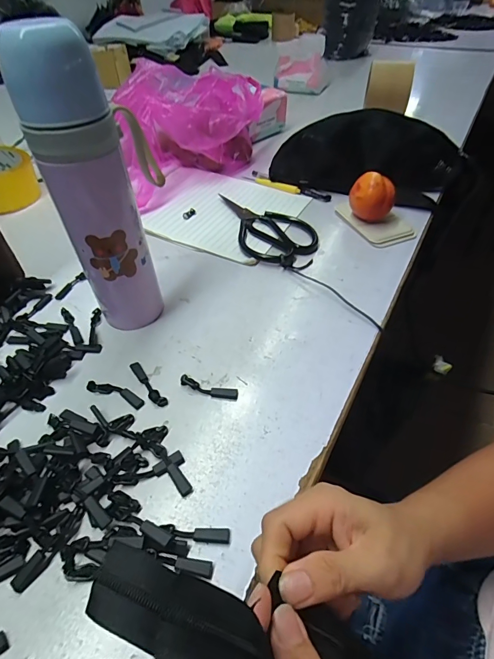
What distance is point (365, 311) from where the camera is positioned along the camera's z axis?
0.39 metres

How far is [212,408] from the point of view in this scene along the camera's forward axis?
12.60 inches

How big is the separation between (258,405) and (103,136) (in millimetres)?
239

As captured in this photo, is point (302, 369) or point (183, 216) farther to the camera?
point (183, 216)

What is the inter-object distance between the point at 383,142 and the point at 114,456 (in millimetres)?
535

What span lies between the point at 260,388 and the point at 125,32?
1.28 m

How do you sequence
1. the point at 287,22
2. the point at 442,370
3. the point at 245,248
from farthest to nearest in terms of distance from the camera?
1. the point at 287,22
2. the point at 442,370
3. the point at 245,248

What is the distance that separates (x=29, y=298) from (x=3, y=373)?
4.40 inches

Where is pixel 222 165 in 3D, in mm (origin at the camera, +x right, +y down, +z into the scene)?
(-40, -264, 593)

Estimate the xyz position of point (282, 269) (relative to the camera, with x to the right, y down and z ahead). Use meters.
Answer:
(0.043, -0.071, 0.439)

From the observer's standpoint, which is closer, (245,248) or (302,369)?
(302,369)

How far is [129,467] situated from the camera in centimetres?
28.1

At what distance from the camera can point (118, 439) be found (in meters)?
0.30

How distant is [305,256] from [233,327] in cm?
14.5

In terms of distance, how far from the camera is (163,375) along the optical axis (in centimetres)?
34.4

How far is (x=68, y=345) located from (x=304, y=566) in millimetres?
297

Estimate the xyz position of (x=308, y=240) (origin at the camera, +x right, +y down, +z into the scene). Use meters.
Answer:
(0.081, -0.117, 0.482)

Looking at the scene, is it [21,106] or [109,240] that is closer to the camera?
[21,106]

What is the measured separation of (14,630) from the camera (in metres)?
0.22

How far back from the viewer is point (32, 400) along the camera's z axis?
1.071ft

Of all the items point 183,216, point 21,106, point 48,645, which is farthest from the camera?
point 183,216

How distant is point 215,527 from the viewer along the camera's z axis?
25.5 centimetres

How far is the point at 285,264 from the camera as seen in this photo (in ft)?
1.44
